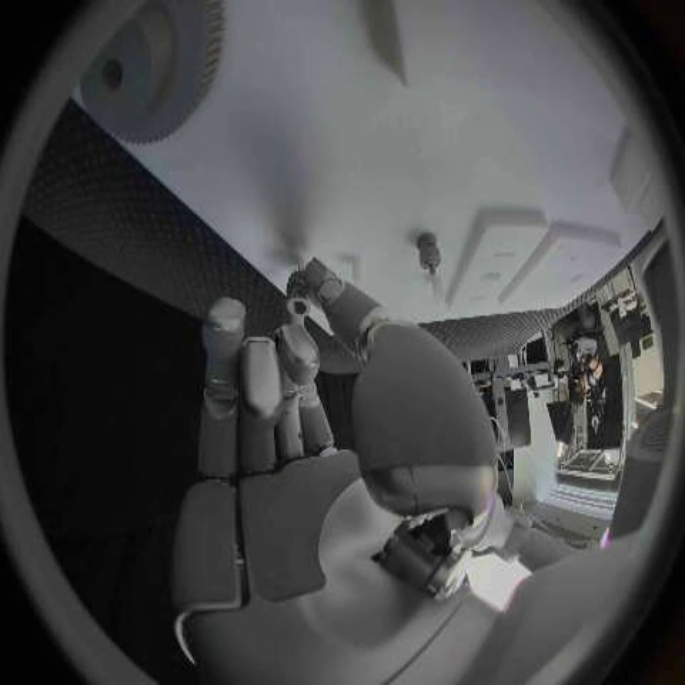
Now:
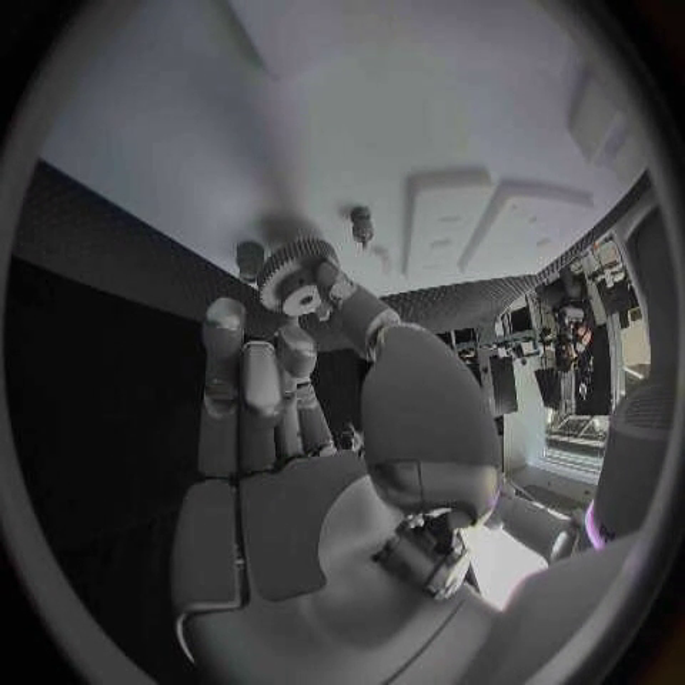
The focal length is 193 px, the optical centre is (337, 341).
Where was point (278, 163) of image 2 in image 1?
[366, 172]
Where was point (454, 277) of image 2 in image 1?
[492, 308]
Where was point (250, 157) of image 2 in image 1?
[338, 158]
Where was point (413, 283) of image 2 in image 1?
[456, 312]
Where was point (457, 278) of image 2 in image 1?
[494, 310]
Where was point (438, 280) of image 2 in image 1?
[478, 310]
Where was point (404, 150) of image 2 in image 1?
[483, 186]
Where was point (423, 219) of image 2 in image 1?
[483, 252]
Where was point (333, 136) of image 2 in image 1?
[427, 158]
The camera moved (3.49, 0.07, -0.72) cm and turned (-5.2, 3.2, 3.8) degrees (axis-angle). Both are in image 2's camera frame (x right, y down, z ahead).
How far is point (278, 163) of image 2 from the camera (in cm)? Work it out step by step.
In image 1: (366, 172)
Lens distortion: too large to triangulate
Depth ≈ 8.0 cm
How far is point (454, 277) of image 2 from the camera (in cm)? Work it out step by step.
In image 1: (492, 308)
Lens distortion: too large to triangulate
Depth ≈ 21.8 cm
